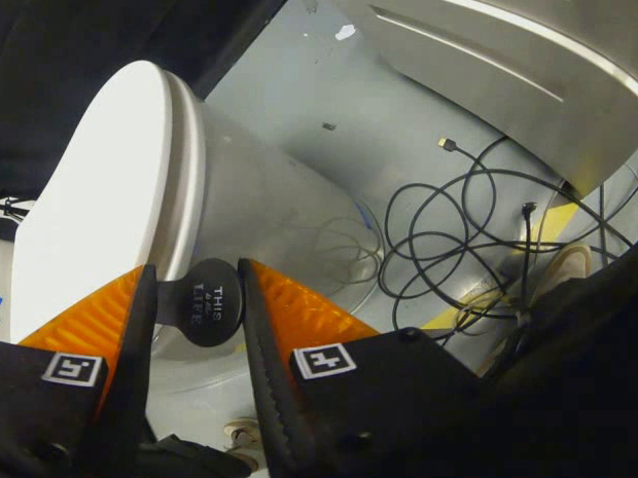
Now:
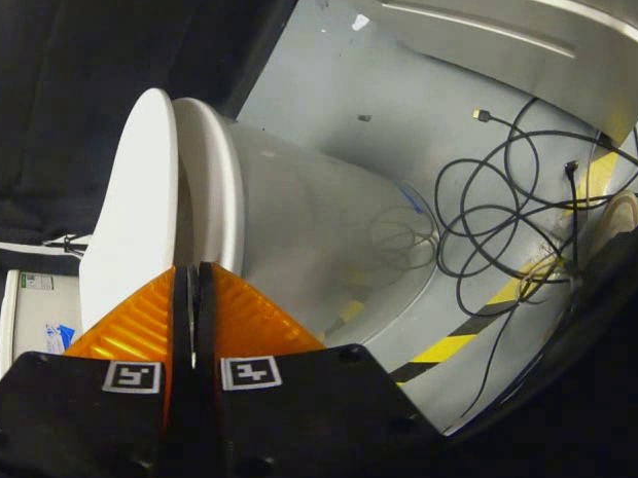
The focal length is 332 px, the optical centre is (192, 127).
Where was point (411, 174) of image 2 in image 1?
[366, 189]
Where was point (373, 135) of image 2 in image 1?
[335, 144]
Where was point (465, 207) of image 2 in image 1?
[414, 230]
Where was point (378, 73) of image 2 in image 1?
[351, 84]
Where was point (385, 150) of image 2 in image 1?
[342, 160]
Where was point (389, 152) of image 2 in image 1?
[346, 163]
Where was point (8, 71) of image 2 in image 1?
out of view
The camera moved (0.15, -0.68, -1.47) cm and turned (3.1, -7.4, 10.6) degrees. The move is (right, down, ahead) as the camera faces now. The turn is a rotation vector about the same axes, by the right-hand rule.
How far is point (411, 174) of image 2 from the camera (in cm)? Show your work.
Same point in image 1: (366, 189)
Lens distortion: too large to triangulate
Depth by eye ~ 44.2 cm
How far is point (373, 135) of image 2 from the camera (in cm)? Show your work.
Same point in image 1: (335, 144)
Lens distortion: too large to triangulate
Depth by eye ~ 53.1 cm
